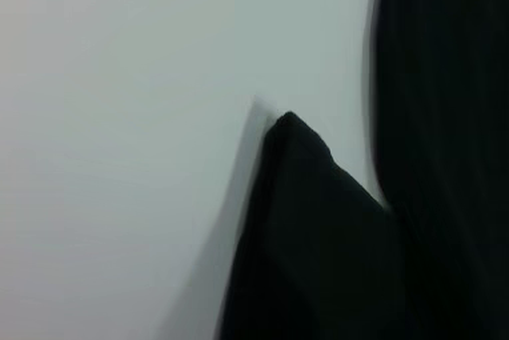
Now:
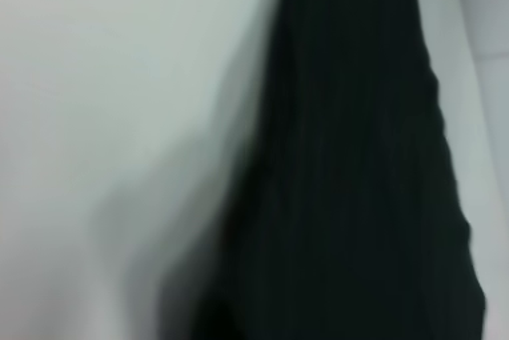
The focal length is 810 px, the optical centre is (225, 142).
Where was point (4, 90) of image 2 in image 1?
[121, 263]
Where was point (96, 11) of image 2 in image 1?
[188, 135]
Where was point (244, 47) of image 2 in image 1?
[355, 73]
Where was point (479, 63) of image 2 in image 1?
out of view
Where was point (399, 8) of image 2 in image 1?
out of view
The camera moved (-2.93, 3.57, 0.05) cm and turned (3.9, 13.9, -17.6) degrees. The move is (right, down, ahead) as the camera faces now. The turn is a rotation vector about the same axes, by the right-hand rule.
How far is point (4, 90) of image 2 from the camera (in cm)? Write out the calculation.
In image 1: (121, 263)
Lens distortion: small
Without the rotation = (121, 263) rotated by (-3.9, -13.9, 17.6) degrees = (-133, 258)
Shift in y = 258 - 90 = 168 px
Pixels from centre = 258 - 142 = 116 px
Depth = (focal length · move down - pixels from centre · move ahead) / shift = (810 · 3.57 - 116 · 0.05) / 168 = (2891.7 - 5.8) / 168 = 2885.9 / 168 = 17.2 cm
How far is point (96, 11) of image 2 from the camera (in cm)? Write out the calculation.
In image 1: (188, 135)
Lens distortion: small
Without the rotation = (188, 135) rotated by (-3.9, -13.9, 17.6) degrees = (-17, 148)
Shift in y = 148 - 11 = 137 px
Pixels from centre = 148 - 142 = 6 px
Depth = (focal length · move down - pixels from centre · move ahead) / shift = (810 · 3.57 - 6 · 0.05) / 137 = (2891.7 - 0.3) / 137 = 2891.4 / 137 = 21.1 cm
